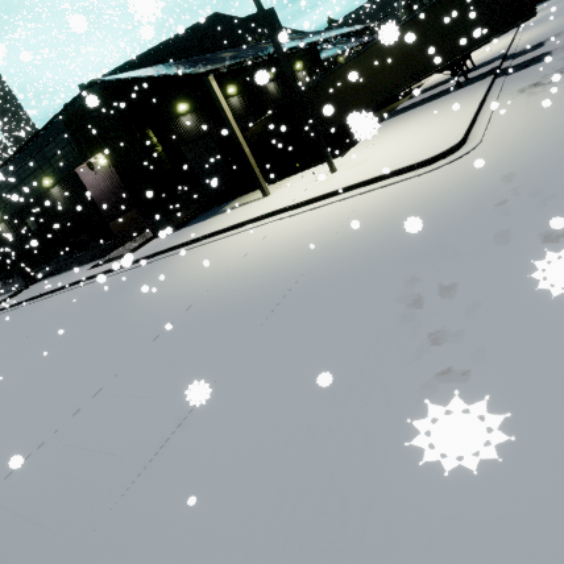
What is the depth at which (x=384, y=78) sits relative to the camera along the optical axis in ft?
66.3

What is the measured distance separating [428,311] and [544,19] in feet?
135

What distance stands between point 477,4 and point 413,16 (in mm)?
2584

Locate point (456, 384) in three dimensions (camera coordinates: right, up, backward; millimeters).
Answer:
(1629, -933, -4223)

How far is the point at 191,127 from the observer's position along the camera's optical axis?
22587 millimetres

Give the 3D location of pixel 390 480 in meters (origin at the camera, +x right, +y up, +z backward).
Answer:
(0.86, -1.57, -3.66)

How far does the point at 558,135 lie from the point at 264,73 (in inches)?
291

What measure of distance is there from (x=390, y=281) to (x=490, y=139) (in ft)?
22.1

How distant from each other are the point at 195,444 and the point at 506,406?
3.36 m

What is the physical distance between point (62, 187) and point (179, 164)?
25.4 feet

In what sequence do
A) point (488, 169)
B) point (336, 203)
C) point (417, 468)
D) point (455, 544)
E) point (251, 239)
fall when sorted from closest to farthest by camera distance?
point (455, 544) < point (417, 468) < point (488, 169) < point (336, 203) < point (251, 239)

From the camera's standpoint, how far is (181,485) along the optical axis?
15.4 feet

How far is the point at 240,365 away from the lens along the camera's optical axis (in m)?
6.42

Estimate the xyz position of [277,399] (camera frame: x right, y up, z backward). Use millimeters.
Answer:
(-75, -1385, -5252)

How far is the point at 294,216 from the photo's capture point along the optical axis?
13.2 metres

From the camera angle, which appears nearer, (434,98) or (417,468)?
(417,468)

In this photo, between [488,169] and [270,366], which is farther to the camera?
[488,169]

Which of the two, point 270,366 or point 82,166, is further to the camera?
point 82,166

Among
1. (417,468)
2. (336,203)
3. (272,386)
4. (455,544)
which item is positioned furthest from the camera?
(336,203)

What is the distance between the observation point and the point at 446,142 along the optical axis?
37.8 ft

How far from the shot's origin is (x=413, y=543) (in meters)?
3.17

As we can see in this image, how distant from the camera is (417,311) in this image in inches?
220

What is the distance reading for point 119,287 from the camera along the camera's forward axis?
1592 centimetres
